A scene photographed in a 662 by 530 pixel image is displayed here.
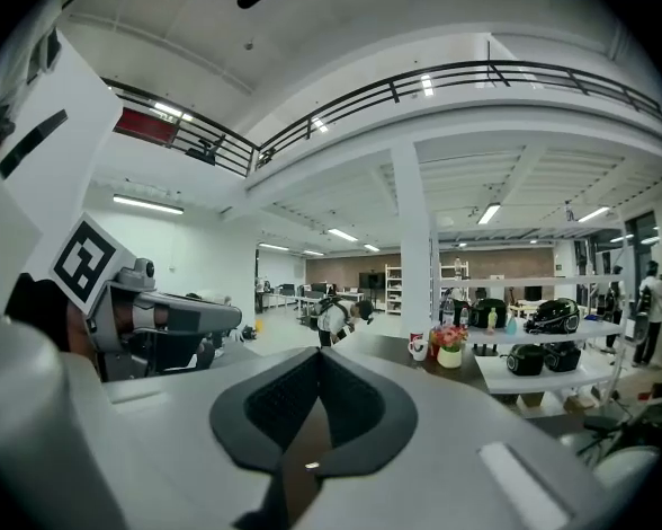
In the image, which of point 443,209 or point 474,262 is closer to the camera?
point 443,209

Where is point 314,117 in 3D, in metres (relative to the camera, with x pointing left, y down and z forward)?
(0.212, -2.146, 2.034)

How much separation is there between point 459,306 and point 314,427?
50.62 inches

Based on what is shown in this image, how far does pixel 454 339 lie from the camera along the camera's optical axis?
59.6 centimetres

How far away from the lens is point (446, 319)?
111.8cm

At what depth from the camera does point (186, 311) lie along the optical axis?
11.6 centimetres

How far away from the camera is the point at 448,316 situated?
1.114 meters

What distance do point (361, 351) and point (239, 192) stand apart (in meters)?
2.711

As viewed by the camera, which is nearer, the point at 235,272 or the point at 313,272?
the point at 235,272

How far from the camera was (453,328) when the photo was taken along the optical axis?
25.74 inches

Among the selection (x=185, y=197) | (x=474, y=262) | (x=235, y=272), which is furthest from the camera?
(x=474, y=262)

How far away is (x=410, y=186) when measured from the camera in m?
1.192

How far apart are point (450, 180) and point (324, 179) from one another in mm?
1750

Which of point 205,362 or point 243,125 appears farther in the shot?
point 243,125

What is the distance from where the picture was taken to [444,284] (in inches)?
43.12

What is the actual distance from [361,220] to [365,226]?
425 millimetres

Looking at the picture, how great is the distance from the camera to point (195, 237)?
2726 mm

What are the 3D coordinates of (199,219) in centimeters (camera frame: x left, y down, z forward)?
(258.3, -92.9, 278.4)

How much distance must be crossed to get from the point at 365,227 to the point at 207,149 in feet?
12.177

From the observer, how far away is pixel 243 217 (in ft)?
11.926

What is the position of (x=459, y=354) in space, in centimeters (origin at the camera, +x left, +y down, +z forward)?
(-58.4, 39.5, 60.8)

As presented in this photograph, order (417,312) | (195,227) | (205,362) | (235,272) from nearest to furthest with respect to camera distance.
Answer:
(417,312) < (205,362) < (195,227) < (235,272)

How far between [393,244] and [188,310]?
5.517m
